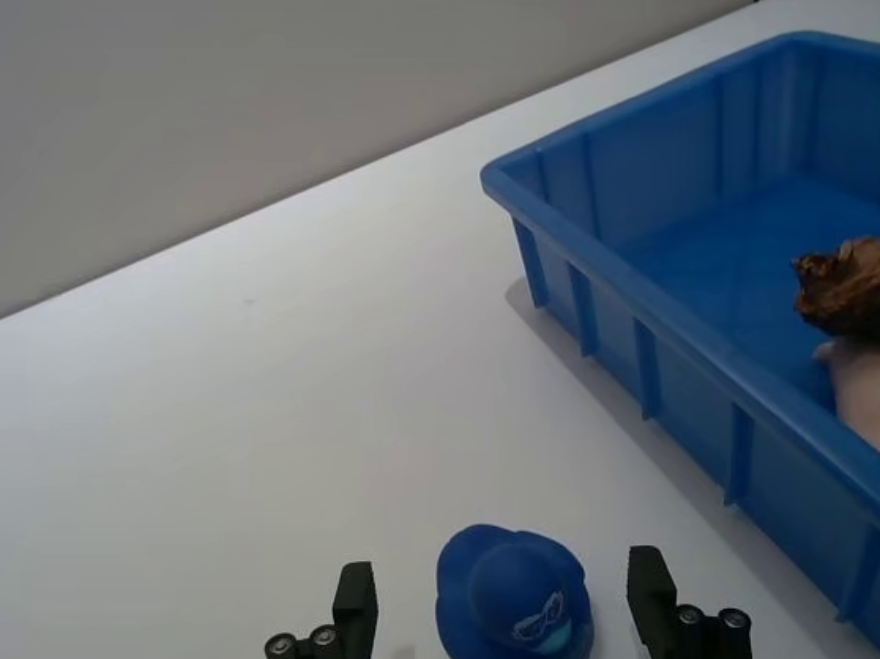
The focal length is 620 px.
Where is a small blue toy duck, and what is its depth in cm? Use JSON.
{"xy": [516, 609], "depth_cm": 15.0}
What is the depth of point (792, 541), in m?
0.18
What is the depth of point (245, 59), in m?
0.42
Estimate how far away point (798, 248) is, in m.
0.27
